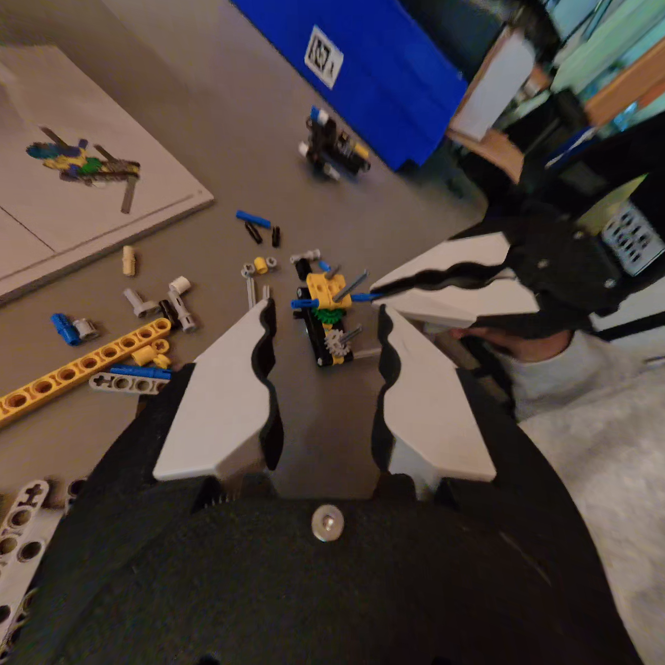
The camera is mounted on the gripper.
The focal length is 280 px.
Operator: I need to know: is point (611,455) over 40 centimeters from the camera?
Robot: no
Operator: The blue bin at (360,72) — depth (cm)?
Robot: The depth is 29 centimeters.
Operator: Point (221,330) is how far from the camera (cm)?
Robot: About 16 centimeters.
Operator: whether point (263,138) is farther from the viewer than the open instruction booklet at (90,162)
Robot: yes
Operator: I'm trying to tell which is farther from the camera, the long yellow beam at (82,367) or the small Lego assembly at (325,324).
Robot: I'd go with the small Lego assembly.
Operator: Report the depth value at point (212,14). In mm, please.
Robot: Approximately 277 millimeters.
